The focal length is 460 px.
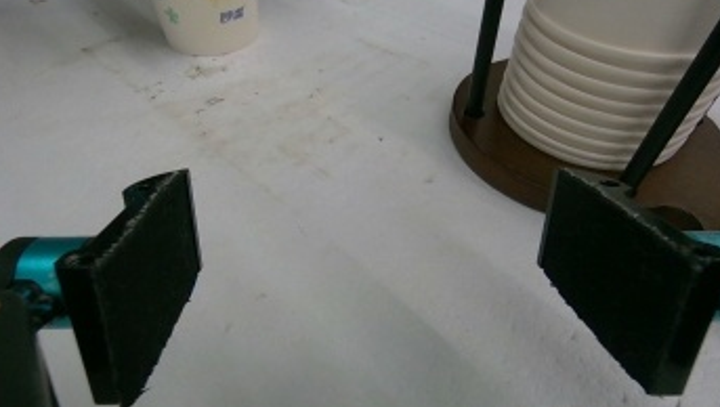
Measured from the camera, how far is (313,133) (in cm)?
20.3

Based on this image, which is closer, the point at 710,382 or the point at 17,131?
the point at 710,382

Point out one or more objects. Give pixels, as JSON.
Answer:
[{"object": "wire holder", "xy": [519, 147]}]

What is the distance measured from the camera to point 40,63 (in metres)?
0.24

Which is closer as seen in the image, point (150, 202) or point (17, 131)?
point (150, 202)

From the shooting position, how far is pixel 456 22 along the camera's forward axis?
29.1 cm

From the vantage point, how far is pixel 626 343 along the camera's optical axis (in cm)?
8.2

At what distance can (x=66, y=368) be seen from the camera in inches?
4.71

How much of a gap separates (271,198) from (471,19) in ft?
0.64

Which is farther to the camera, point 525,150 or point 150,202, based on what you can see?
point 525,150

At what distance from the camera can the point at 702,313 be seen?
7.1cm

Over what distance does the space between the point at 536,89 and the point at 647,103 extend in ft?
0.12

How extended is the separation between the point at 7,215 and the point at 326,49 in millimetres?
174

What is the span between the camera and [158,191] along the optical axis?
85 millimetres

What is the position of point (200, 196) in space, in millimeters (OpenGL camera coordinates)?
(-61, 3, -171)

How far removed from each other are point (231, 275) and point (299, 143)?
72 millimetres

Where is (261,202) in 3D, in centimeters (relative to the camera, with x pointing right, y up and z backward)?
(-3.7, 0.0, -17.0)

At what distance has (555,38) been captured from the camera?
15.7 cm
